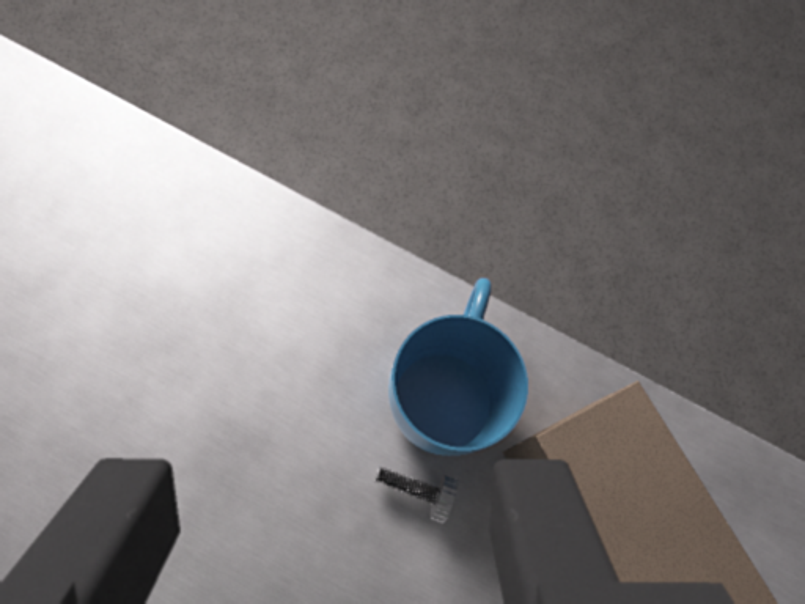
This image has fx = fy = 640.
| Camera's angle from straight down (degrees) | 21 degrees |
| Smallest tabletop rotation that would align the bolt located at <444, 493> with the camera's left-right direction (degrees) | 20 degrees |
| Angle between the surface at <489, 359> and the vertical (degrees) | 7 degrees |
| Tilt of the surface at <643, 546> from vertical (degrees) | 90 degrees |
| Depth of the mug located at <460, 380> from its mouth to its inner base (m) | 0.067 meters |
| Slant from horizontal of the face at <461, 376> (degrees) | 0 degrees |
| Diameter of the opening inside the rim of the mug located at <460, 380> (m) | 0.080 meters |
